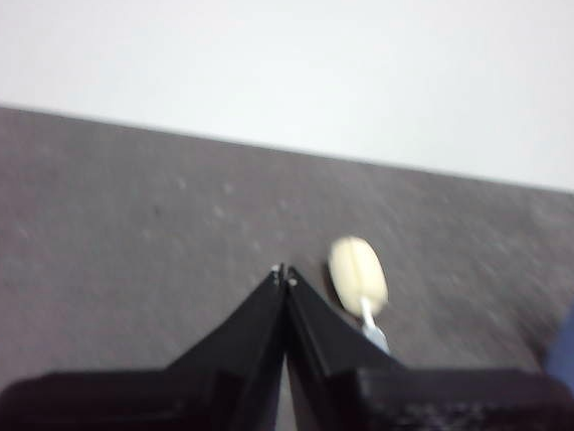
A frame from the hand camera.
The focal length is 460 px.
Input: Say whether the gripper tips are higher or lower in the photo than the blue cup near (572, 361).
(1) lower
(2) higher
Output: (2)
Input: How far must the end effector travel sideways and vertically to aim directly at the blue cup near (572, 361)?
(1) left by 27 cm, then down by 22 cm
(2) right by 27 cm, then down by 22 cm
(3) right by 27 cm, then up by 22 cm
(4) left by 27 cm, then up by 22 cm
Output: (2)
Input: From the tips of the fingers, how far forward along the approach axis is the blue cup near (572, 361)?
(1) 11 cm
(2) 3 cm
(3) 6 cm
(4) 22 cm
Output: (4)
